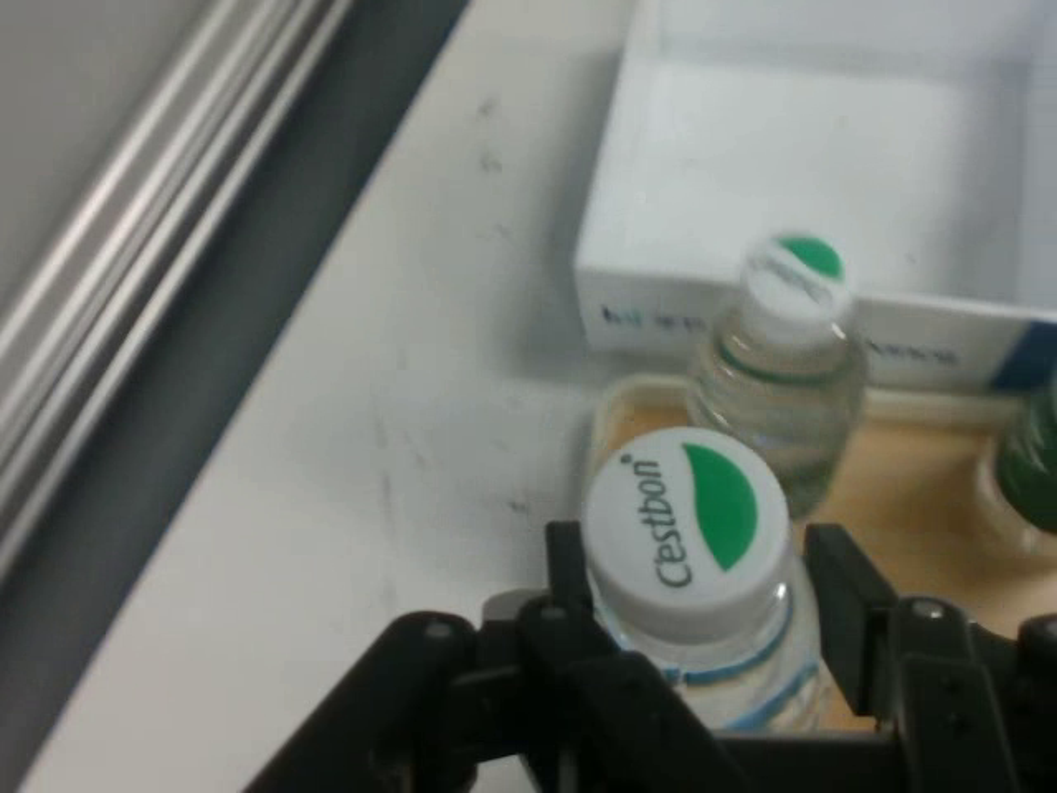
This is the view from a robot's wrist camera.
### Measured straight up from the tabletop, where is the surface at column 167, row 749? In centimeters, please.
0.0

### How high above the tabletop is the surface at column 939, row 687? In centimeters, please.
31.2

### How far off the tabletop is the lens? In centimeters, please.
43.0

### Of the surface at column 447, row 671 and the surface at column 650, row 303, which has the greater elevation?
surface at column 447, row 671

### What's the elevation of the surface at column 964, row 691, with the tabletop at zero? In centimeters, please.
31.2

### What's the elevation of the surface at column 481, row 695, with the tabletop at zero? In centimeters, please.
29.9

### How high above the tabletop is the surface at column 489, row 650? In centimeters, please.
29.3

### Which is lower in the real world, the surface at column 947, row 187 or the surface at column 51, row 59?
surface at column 947, row 187

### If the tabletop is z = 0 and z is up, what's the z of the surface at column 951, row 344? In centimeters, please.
4.3

